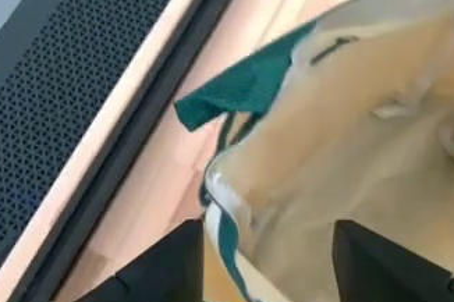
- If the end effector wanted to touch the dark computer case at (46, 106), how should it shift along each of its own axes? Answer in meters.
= left: 0.21, then down: 0.05, then forward: 0.38
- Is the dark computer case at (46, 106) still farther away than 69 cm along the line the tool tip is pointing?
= No
